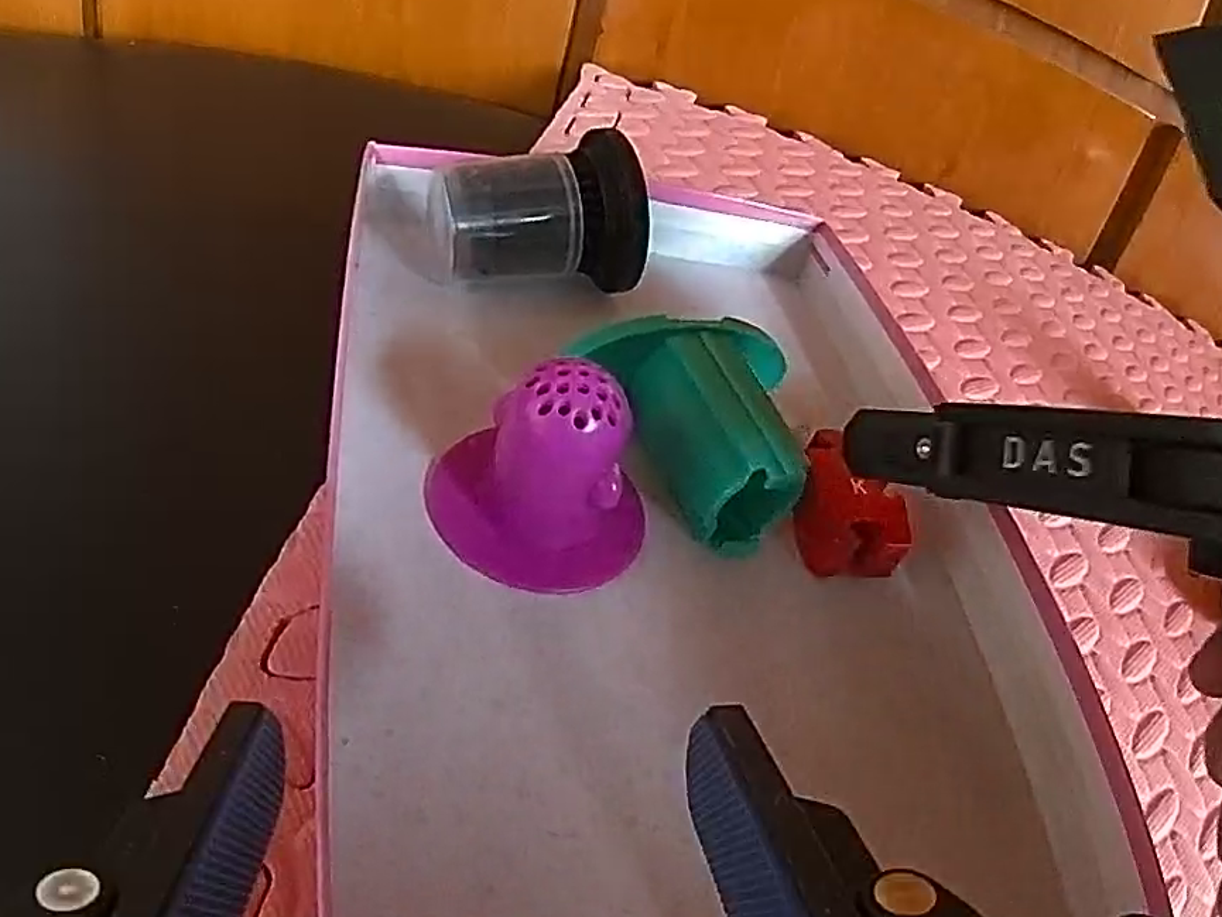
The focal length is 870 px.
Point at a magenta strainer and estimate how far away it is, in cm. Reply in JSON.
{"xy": [531, 502], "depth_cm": 20.4}
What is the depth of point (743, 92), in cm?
48.3
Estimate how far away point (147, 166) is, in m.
0.397
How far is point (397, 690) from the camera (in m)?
0.183
